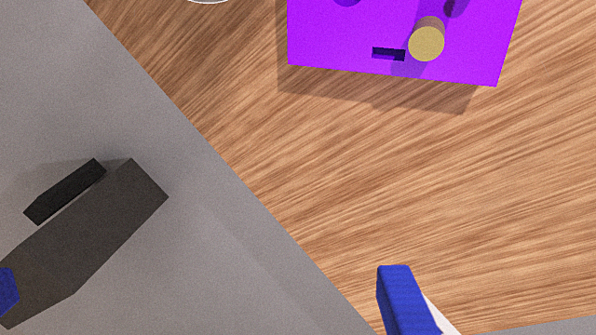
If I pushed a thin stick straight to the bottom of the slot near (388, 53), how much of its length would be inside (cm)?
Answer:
Around 1.6 cm.
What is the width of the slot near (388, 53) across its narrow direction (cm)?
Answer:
Around 0.9 cm.
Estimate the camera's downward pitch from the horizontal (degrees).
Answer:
Around 52 deg.
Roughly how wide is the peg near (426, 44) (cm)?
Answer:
Around 2.4 cm.
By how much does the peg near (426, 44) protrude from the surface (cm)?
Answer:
Around 3.4 cm.
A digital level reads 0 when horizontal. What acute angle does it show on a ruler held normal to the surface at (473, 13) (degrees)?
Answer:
Around 90 deg.
